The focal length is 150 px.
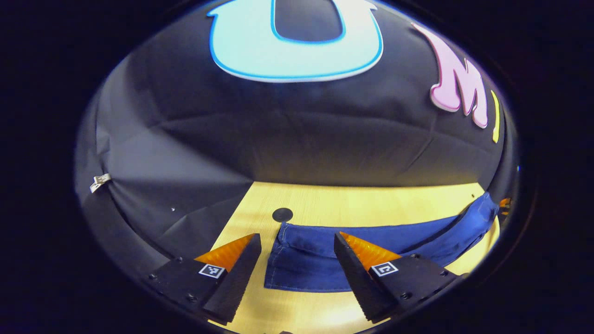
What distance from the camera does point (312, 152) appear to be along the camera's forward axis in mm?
337

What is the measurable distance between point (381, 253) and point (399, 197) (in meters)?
0.36

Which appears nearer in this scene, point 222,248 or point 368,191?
point 222,248

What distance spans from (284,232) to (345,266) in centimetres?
21.9

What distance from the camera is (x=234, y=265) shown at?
79mm

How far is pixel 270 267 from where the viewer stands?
229mm

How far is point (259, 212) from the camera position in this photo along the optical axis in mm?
357

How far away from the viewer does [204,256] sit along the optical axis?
0.08 meters

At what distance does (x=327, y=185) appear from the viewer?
425 millimetres

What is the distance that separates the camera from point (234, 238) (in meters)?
0.28

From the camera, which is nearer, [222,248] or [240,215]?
[222,248]

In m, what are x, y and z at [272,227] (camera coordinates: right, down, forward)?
(-0.056, 0.149, 0.314)

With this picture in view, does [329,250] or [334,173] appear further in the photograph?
[334,173]

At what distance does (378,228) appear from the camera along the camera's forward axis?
0.939 ft

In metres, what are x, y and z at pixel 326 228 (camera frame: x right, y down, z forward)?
(0.066, 0.147, 0.300)

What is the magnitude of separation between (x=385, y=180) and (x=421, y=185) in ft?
0.54

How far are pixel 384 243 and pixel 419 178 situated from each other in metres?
0.26

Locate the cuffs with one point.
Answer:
(301, 260)
